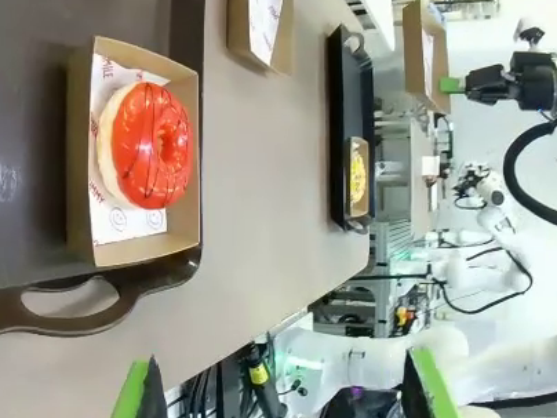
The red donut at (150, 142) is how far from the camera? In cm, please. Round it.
34
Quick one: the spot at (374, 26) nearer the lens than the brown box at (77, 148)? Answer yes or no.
No
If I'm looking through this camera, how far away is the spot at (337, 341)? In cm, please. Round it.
109
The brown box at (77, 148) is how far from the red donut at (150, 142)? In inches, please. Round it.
2
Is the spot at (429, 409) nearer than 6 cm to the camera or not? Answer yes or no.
No
